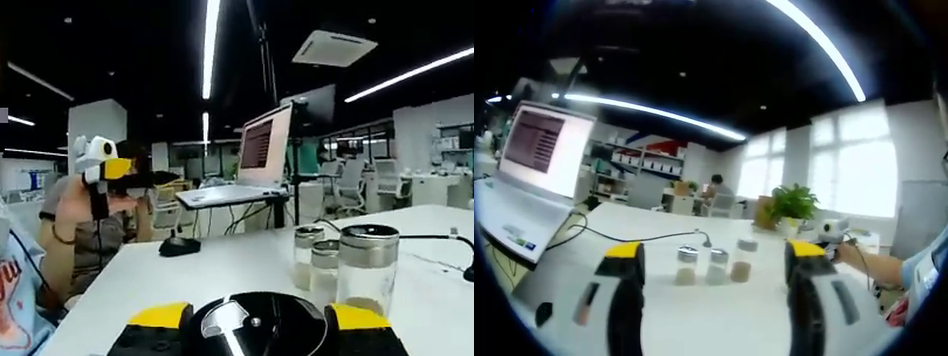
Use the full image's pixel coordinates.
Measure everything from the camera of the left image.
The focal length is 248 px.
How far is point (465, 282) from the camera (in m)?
0.267
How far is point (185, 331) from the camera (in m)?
0.082
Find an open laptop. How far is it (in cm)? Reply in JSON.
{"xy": [246, 166], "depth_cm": 88.1}
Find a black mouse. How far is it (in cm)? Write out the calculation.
Position in the image: (179, 246)
Edges: (160, 246), (201, 246)
Size in pixels = 201 - 160 = 41 px
Real size: about 9.4 cm
Distance = focal length * real size / size in pixels = 248 * 9.4 / 41 = 56.9 cm
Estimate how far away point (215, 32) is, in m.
2.323
